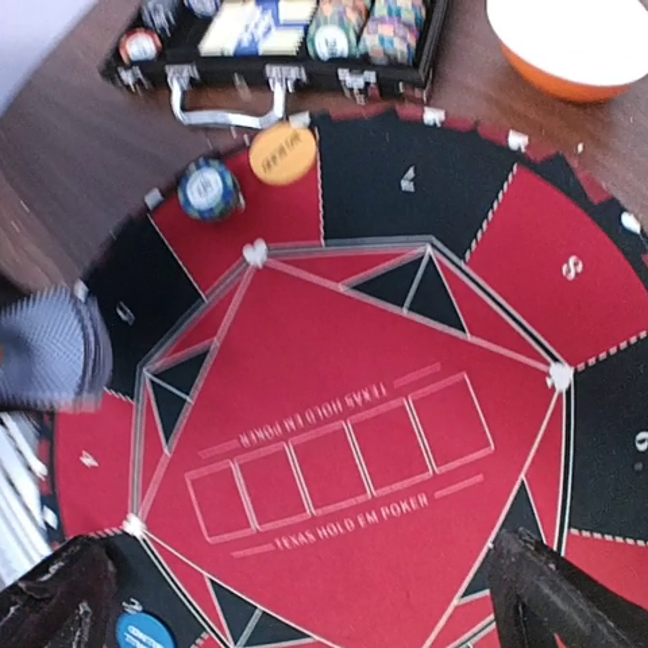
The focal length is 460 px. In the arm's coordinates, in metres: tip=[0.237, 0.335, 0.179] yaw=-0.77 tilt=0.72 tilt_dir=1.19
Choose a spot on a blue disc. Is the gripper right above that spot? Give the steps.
Blue disc: pixel (138, 631)
Spot straight below the gripper: (389, 483)
Gap right in the picture ≈ -0.174 m
Gap up in the picture ≈ -0.119 m
Picture right, in the arm's axes = (cos(yaw), sin(yaw)) = (cos(-0.77), sin(-0.77)) = (0.718, -0.696)
Picture up, in the arm's axes = (-sin(yaw), cos(yaw)) = (0.696, 0.718)
Move = gap right · picture right + gap up · picture up = -0.174 · (0.718, -0.696) + (-0.119) · (0.696, 0.718) = (-0.208, 0.036) m
Target = tip + move = (0.237, 0.335) + (-0.208, 0.036) = (0.029, 0.371) m
Length of the move = √((-0.208)² + 0.036²) = 0.211 m
Lined up (within 0.02 m)? 0.211 ≥ 0.02, so no
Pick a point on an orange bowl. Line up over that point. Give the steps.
Orange bowl: pixel (581, 50)
Spot straight below the gripper: (389, 483)
Gap right in the picture ≈ 0.162 m
Gap up in the picture ≈ 0.260 m
Picture right, in the arm's axes = (cos(yaw), sin(yaw)) = (cos(-0.77), sin(-0.77)) = (0.718, -0.696)
Picture up, in the arm's axes = (-sin(yaw), cos(yaw)) = (0.696, 0.718)
Move = gap right · picture right + gap up · picture up = 0.162 · (0.718, -0.696) + 0.260 · (0.696, 0.718) = (0.297, 0.074) m
Target = tip + move = (0.237, 0.335) + (0.297, 0.074) = (0.534, 0.409) m
Length of the move = √(0.297² + 0.074²) = 0.306 m
Lined up already (within 0.02 m)? 0.306 ≥ 0.02, so no
